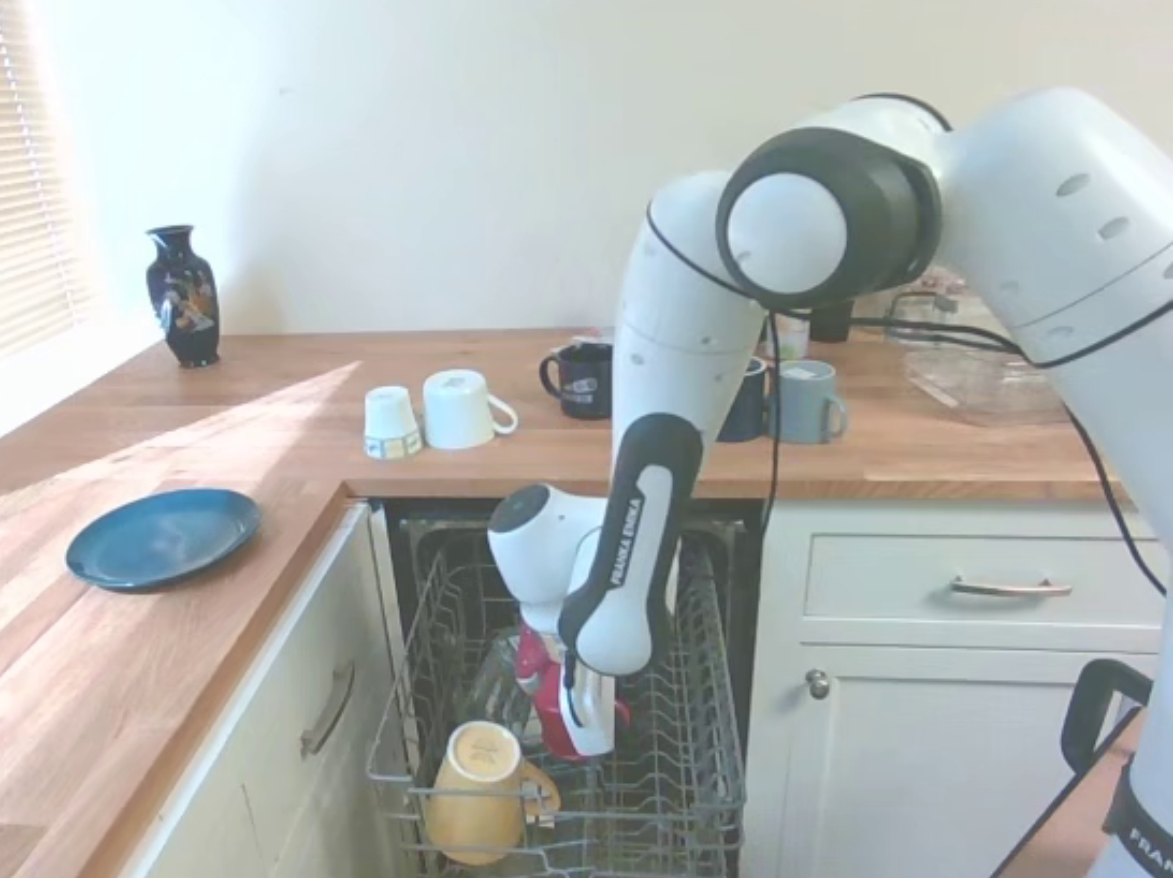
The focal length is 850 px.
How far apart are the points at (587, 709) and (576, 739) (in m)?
0.039
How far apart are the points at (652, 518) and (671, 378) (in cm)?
11.2
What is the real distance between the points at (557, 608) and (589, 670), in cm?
7.8
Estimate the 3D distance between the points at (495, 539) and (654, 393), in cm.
24.0
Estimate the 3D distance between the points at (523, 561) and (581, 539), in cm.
5.9
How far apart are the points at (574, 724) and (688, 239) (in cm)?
47.8
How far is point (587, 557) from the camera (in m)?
0.772
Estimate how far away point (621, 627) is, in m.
0.712
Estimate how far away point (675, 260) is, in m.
0.617
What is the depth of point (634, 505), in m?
0.672
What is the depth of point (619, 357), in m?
0.687
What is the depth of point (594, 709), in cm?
83.0
